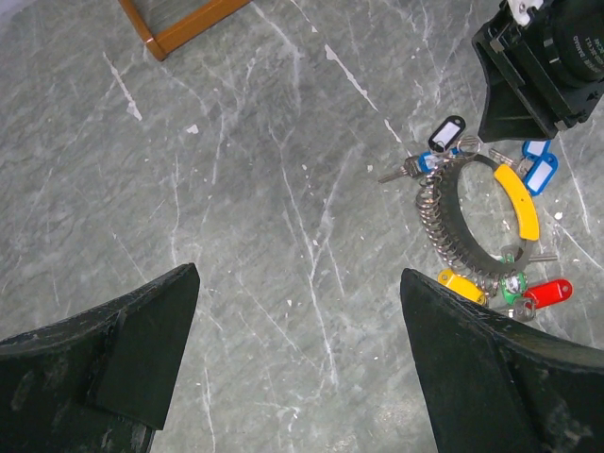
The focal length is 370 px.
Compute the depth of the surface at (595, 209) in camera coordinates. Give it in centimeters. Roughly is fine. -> Looks like 37 centimeters.
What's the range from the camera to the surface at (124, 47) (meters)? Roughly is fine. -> About 0.44 meters from the camera.
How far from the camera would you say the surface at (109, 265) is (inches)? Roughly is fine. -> Close to 16 inches.
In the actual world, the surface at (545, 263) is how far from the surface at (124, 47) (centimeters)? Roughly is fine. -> Around 53 centimeters, point to point.
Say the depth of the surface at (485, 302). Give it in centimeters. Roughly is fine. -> Estimated at 36 centimeters.
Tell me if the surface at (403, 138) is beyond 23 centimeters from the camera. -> yes
